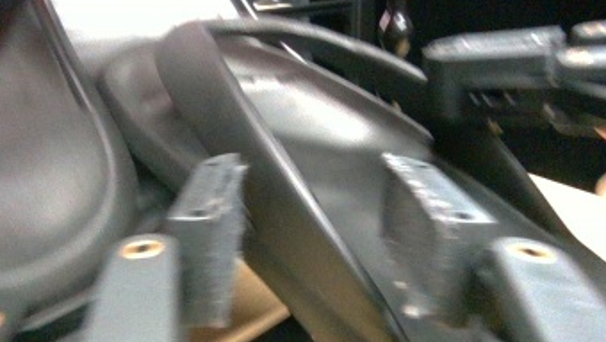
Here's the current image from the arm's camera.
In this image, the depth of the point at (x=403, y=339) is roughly 9 cm.
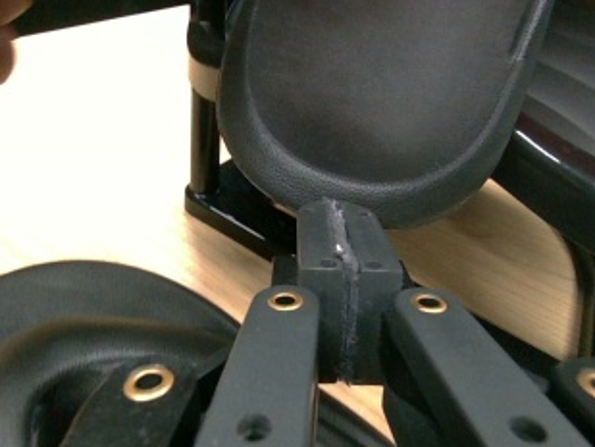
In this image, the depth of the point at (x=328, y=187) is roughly 14 cm.
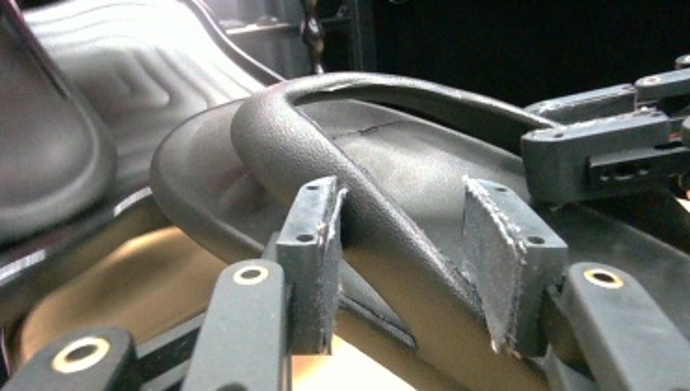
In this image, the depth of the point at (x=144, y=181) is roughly 23 cm.
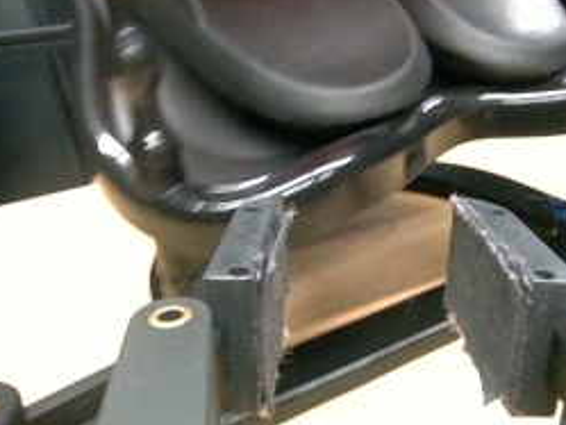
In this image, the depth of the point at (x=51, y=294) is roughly 32 cm.
